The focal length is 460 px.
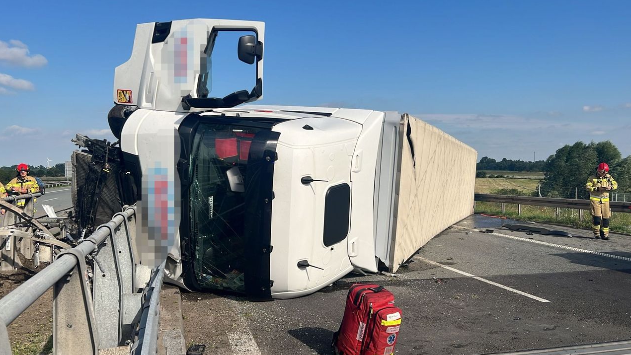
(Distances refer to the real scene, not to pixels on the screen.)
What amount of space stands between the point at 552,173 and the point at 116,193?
3386cm

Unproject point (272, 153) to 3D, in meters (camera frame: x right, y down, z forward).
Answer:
(-0.45, -0.25, 4.77)

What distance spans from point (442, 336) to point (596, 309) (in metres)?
2.28

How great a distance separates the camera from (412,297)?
571 centimetres

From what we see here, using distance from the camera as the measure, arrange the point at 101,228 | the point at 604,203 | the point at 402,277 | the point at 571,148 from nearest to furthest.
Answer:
1. the point at 101,228
2. the point at 402,277
3. the point at 604,203
4. the point at 571,148

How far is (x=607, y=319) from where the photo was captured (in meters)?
5.03

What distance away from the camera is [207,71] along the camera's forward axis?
226 inches

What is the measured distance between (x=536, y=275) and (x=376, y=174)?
3135 millimetres

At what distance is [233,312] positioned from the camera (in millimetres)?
4888

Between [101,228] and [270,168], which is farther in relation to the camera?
[270,168]

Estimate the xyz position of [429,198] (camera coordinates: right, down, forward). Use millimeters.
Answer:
(2084, 383, 8428)

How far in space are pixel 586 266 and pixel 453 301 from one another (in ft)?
11.5

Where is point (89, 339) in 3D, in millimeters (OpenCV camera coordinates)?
(-930, 668, 1888)

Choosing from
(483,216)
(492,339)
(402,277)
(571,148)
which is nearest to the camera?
(492,339)

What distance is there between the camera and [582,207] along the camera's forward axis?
13.3m

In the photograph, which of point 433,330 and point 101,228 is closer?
point 101,228

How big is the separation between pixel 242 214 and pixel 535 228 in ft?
32.7

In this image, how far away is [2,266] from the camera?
650 cm

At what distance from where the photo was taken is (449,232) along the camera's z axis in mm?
11622

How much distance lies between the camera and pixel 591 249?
9.25 metres

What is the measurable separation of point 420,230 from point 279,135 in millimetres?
3948

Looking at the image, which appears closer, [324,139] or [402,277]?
[324,139]

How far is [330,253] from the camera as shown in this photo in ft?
17.4
